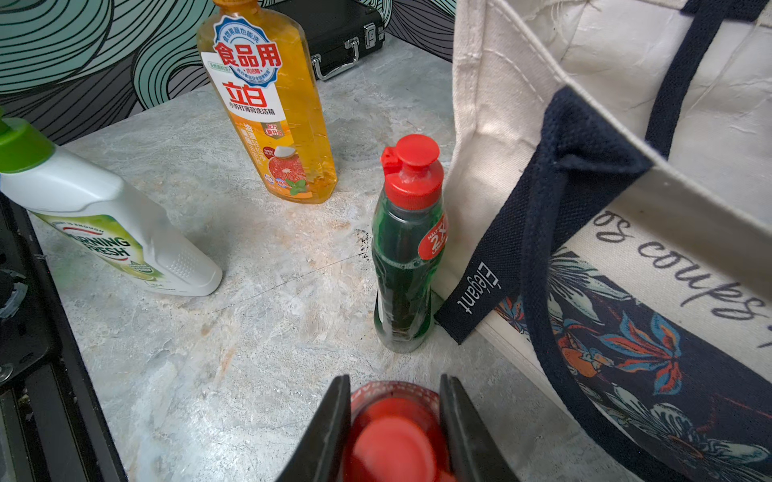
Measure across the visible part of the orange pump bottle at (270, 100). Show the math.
Real span ≈ 9.4 cm
Opposite edges: (226, 110), (317, 90)
Span in pixels = √((317 - 226)² + (110 - 90)²) = 93 px
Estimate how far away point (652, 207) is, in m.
0.110
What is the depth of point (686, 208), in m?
0.097
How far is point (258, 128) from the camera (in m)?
0.280
